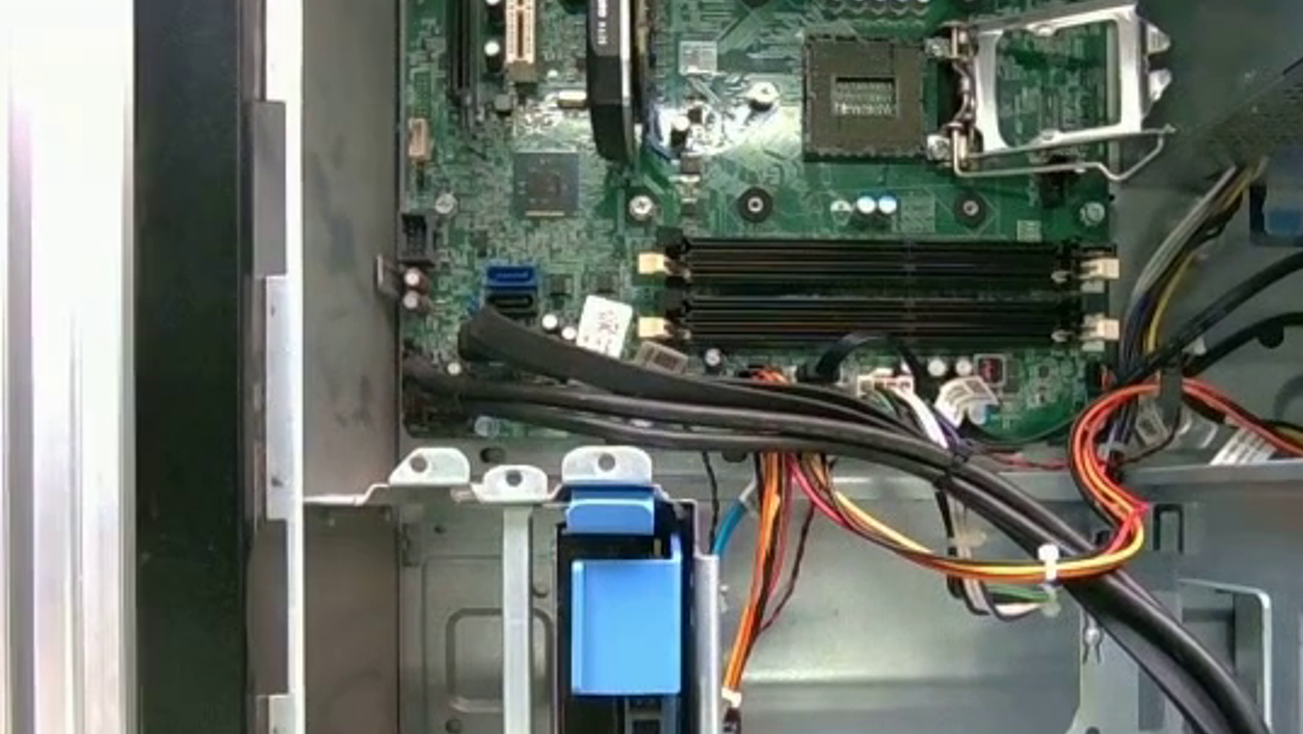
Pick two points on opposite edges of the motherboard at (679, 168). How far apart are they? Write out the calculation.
Real size: about 24.3 cm
Endpoints: (400, 165), (1104, 175)
Size in the image = sqrt((1104 - 400)^2 + (175 - 165)^2) = 704 px
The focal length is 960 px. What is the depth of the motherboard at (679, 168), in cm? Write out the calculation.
Depth = focal length * real size / size in the image = 960 * 24.3 / 704 = 33.1 cm
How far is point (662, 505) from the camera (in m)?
0.193
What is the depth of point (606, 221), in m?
0.327
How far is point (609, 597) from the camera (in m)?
0.187
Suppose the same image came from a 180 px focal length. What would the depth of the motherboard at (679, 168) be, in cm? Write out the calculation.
Depth = focal length * real size / size in the image = 180 * 24.3 / 704 = 6.2 cm
